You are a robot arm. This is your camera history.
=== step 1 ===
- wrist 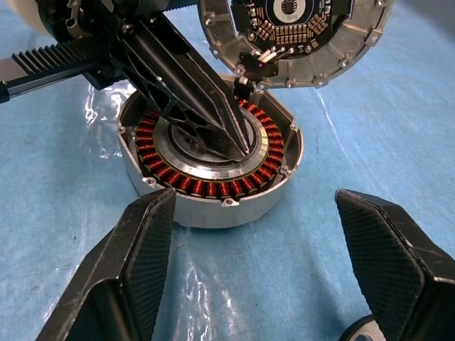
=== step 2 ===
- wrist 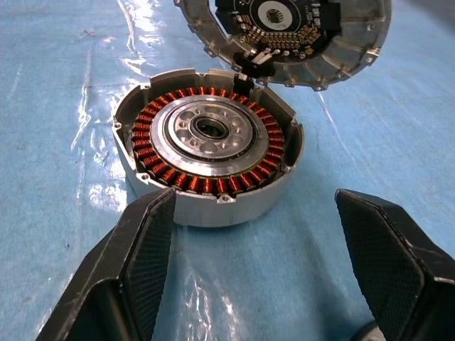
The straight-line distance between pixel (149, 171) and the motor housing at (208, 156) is 27 millimetres.
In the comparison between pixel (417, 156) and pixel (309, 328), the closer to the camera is pixel (309, 328).
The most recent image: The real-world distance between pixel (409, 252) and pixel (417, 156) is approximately 158 millimetres.
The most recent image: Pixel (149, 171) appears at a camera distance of 122 millimetres.
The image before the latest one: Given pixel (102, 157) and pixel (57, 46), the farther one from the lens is pixel (102, 157).
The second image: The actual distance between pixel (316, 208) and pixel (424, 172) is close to 90 millimetres.
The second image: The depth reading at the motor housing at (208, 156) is 128 millimetres.
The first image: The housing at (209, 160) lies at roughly 130 millimetres from the camera.
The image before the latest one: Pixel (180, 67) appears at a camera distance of 115 millimetres.
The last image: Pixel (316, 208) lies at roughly 149 millimetres from the camera.
